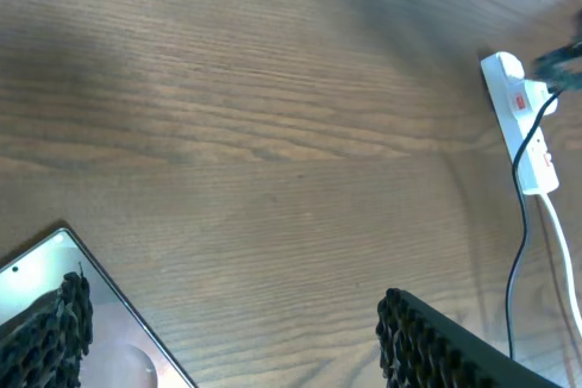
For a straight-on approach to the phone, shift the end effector 75 mm to the left and 153 mm down.
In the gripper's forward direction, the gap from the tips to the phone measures 104 mm.
